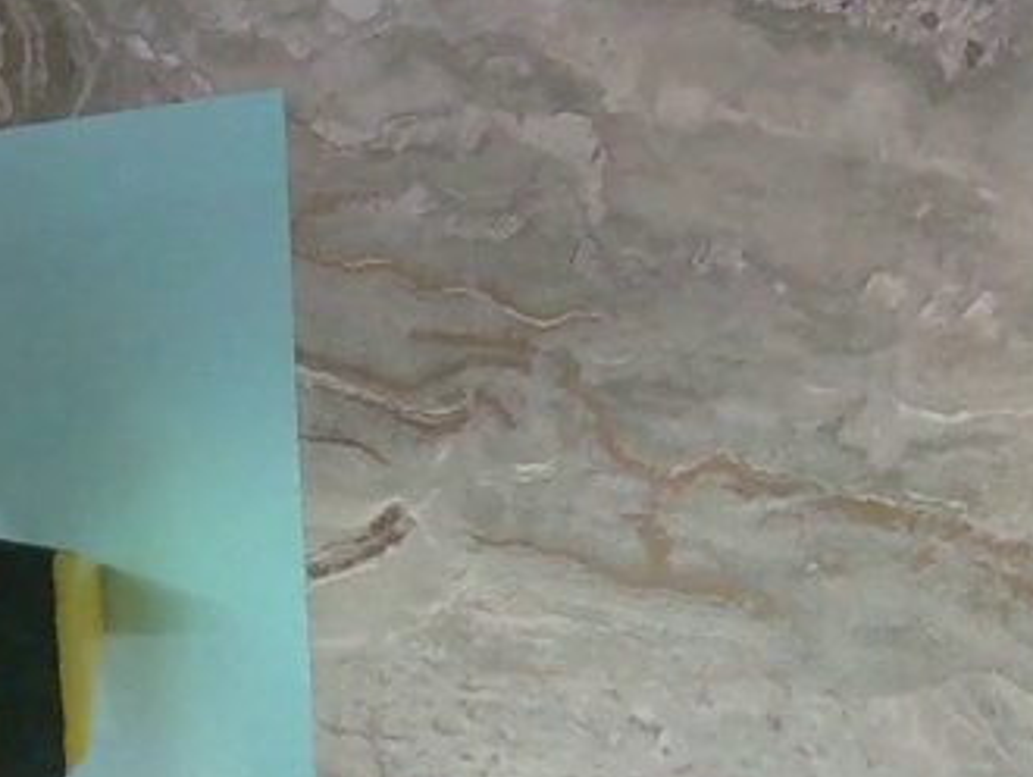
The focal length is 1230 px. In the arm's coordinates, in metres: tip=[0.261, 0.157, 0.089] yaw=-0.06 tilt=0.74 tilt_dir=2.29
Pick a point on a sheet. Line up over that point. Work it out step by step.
Sheet: at (48, 339)
Going straight down, the gripper lands at: (846, 516)
Error right in the picture: about -0.154 m
Error up in the picture: about 0.022 m
Picture right, in the arm's axes = (cos(yaw), sin(yaw)) = (cos(-0.06), sin(-0.06)) = (0.998, -0.060)
Picture up, in the arm's axes = (-sin(yaw), cos(yaw)) = (0.060, 0.998)
Move = error right * picture right + error up * picture up = -0.154 * (0.998, -0.060) + 0.022 * (0.060, 0.998) = (-0.152, 0.031) m
Target = tip + move = (0.261, 0.157) + (-0.152, 0.031) = (0.109, 0.188) m
Length of the move = sqrt((-0.152)^2 + 0.031^2) = 0.155 m
Lined up before moving (within 0.02 m)? 0.155 >= 0.02, so no
